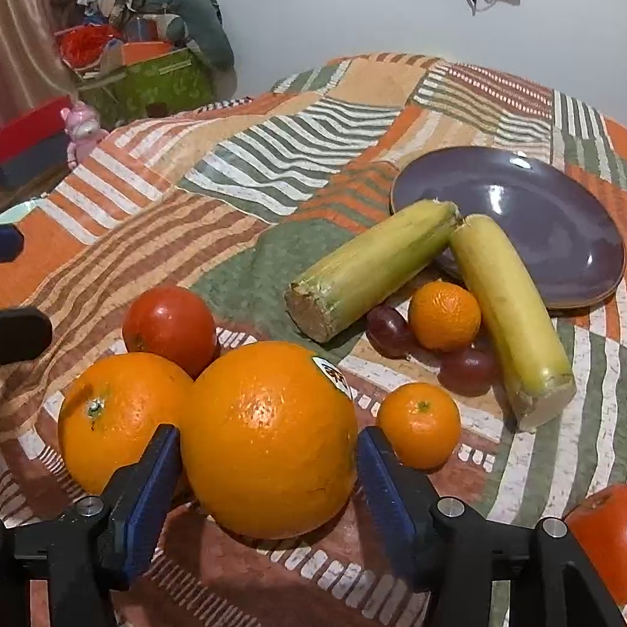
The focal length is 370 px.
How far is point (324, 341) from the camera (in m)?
0.180
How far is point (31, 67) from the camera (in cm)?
102.5
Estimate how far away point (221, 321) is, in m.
0.199
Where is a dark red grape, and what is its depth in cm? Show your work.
Pixel: (387, 329)
Edge pixels: (376, 307), (401, 358)
Apparent size = √((401 − 376)² + (358 − 307)²) = 57 px
Physical size ≈ 2.8 cm
Depth = focal length × physical size / apparent size = 370 × 2.8 / 57 = 18.2 cm
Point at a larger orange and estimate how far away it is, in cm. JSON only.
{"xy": [270, 428], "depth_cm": 10.2}
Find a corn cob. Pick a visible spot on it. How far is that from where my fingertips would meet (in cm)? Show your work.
Where the fingertips would meet: pixel (270, 447), depth ≈ 12.9 cm
Corn cob: pixel (353, 277), depth ≈ 17.5 cm
Forward = object depth − fingertip depth = 17.5 − 12.9 = 4.6 cm
Right of the fingertips ≈ 4.1 cm
Down from the fingertips ≈ -6.9 cm
Total distance = √(forward² + right² + down²) = √(4.6² + 4.1² + (-6.9)²) = 9.3 cm
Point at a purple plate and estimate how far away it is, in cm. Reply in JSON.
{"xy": [561, 232], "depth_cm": 20.8}
